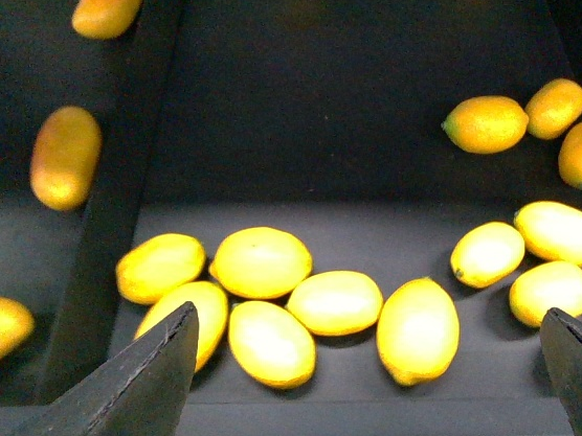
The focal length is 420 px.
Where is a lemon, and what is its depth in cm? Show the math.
Location: (418, 329)
Edges: (404, 284), (431, 380)
Span in the image = sqrt((431 - 404)^2 + (380 - 284)^2) = 100 px
True span: about 8.1 cm
Distance from the camera = focal length * true span / span in the image = 420 * 8.1 / 100 = 34.0 cm
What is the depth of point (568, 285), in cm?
36.4
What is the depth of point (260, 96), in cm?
51.3
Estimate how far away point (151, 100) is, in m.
0.486
